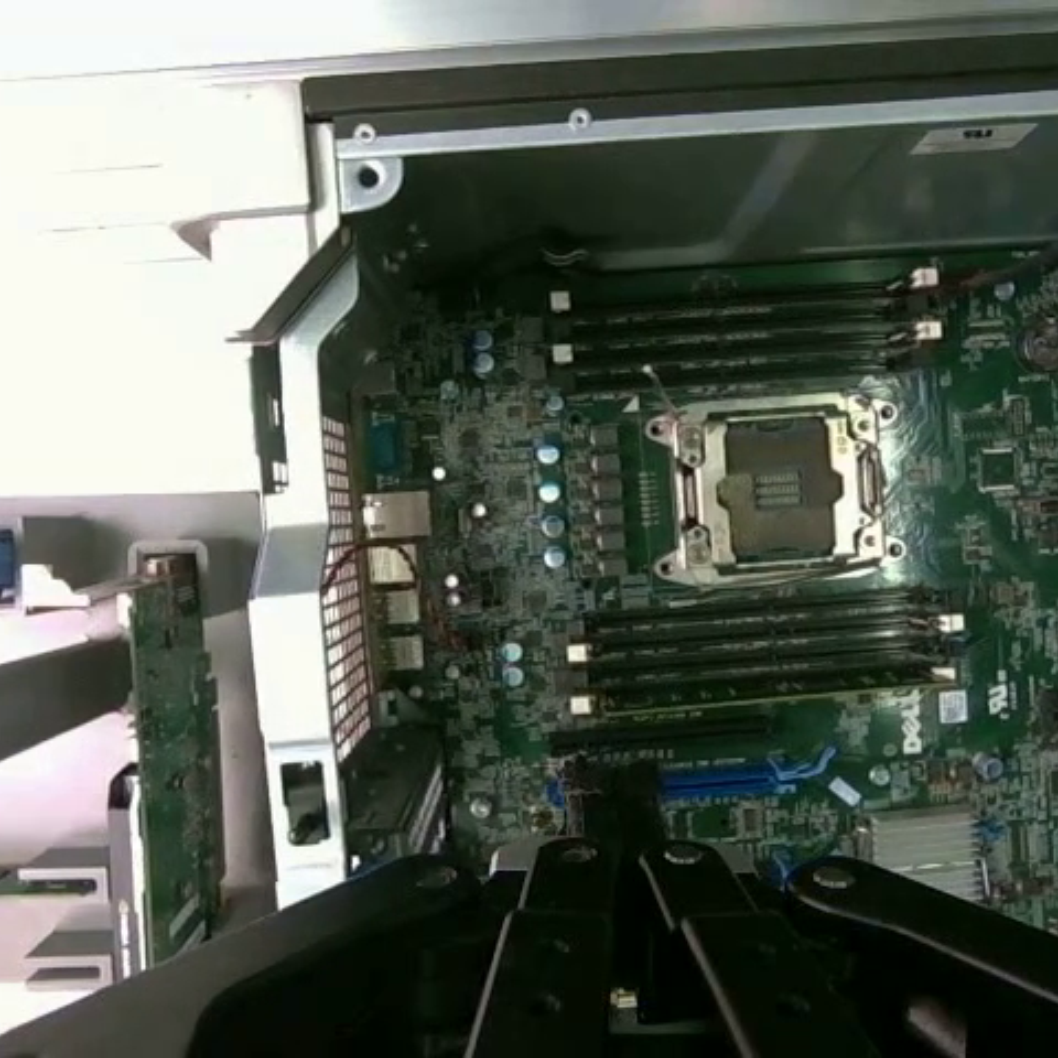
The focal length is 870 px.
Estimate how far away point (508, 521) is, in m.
0.349
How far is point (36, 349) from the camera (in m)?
0.365
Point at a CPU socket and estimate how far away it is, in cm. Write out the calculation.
Position in the image: (776, 474)
Opposite edges: (675, 495), (881, 482)
Apparent size = √((881 − 675)² + (495 − 482)²) = 206 px
True size ≈ 8.4 cm
Distance = focal length × true size ÷ apparent size = 870 × 8.4 ÷ 206 = 35.5 cm
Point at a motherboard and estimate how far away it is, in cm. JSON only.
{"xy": [768, 530], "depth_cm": 34.8}
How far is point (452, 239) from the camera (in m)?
0.289
